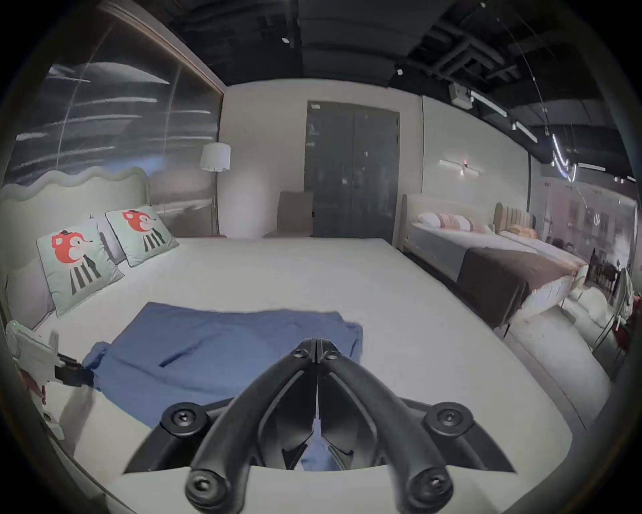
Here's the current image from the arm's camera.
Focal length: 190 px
How far is the surface at 345,138 from me, looking through this camera?
a. 2.43 m
b. 4.20 m
a.
What's the z-distance of the surface at 225,158 from the camera?
a. 1.85 m
b. 1.16 m
a.
Give the 3D distance separating the surface at 225,158 and the surface at 430,243.
a. 2.64 m
b. 1.56 m
a.
